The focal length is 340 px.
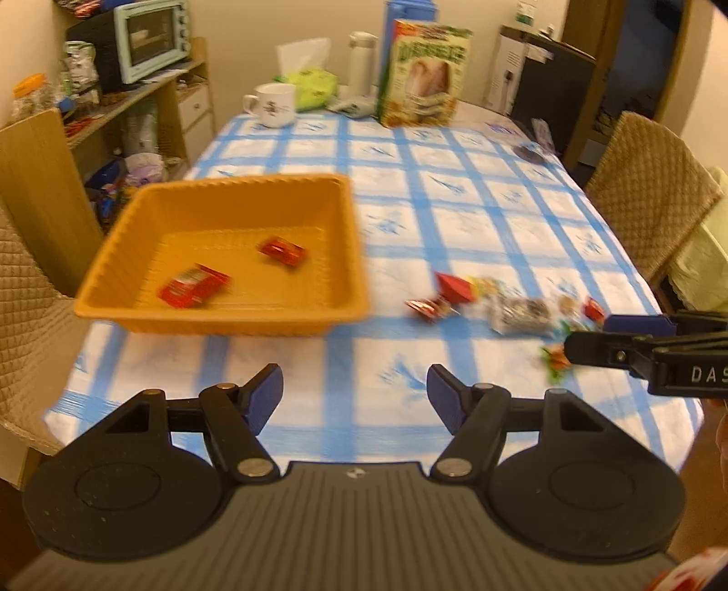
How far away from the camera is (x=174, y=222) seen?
386mm

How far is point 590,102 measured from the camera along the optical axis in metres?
1.976

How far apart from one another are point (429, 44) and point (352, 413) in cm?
67.1

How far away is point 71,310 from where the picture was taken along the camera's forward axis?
665 mm

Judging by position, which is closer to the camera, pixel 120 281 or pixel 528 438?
pixel 528 438

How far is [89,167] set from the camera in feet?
3.092

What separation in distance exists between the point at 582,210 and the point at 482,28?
996 mm

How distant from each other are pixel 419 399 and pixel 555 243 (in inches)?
13.55

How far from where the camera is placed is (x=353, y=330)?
1.060 feet

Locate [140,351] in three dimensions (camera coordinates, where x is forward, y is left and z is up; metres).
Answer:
(0.284, 0.211, -0.063)

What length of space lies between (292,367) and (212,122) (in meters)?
1.455

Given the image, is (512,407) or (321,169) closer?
(512,407)

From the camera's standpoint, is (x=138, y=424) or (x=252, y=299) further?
(x=252, y=299)

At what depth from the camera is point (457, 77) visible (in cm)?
62.1

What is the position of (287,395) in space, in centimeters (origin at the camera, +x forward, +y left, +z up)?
(27.3, 5.7, -9.1)

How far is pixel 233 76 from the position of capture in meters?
1.193

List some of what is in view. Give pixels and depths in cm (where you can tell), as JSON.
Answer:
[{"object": "white flask", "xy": [362, 57], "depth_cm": 73.4}, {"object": "quilted chair", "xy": [651, 200]}, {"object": "white mug", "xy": [273, 105], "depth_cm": 59.6}, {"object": "orange tray", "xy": [219, 314], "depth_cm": 24.7}]

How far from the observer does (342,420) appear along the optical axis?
26.2 cm
